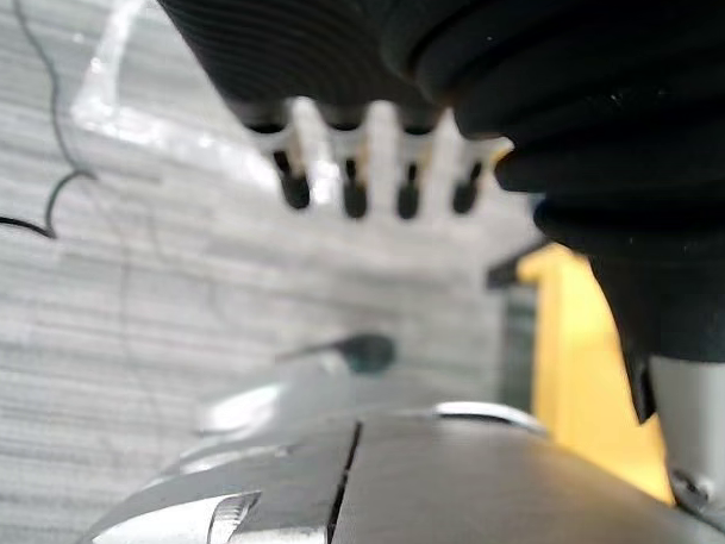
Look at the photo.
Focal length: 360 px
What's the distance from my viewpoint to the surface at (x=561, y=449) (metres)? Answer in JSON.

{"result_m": 0.129}

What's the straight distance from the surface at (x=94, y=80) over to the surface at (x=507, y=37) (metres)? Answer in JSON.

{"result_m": 0.685}

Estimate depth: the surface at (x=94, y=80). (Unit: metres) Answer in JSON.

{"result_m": 0.543}

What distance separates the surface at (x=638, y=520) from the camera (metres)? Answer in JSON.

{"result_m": 0.078}

